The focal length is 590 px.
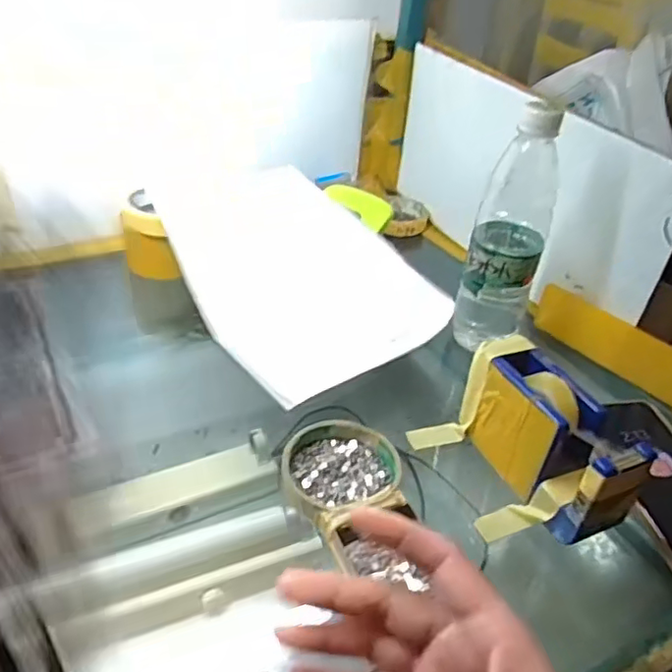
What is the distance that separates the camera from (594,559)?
0.62m

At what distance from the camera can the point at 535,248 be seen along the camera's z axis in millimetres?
548

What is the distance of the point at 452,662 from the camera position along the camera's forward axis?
0.798 ft

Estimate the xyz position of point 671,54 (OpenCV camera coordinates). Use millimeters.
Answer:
(319, -268, 561)

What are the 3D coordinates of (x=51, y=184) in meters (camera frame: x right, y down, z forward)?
(-0.345, -0.184, 0.715)

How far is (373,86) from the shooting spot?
82.0 cm

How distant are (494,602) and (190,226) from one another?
50.3cm

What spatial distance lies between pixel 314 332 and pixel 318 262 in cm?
8.3

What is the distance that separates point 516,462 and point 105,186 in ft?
1.94

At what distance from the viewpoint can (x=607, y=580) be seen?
0.61 m

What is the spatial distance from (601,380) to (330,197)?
0.36 meters

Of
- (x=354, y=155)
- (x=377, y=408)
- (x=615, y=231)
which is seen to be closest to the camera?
(x=615, y=231)

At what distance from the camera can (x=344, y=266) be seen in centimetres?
61.4

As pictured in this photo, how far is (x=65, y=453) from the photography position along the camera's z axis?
42.6 centimetres

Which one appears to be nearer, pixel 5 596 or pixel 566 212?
pixel 5 596

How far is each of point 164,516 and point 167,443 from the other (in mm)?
106

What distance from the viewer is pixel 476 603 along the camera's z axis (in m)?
0.24

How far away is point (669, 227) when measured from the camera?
1.659 feet

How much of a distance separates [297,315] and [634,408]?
12.34 inches

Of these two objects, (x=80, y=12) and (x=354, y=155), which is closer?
(x=80, y=12)

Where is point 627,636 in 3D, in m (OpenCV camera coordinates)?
(0.295, 0.304, 0.596)

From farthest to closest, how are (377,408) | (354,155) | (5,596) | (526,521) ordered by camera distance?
(377,408), (354,155), (526,521), (5,596)

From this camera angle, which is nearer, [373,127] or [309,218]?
[309,218]
